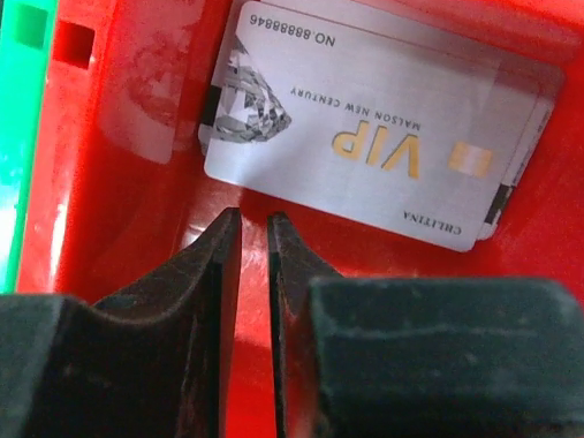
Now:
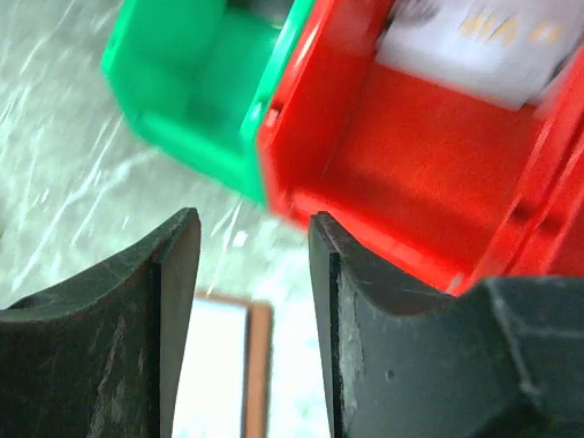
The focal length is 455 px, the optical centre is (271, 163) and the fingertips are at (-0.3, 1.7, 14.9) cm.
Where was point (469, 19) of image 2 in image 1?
[347, 130]
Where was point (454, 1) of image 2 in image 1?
[314, 101]
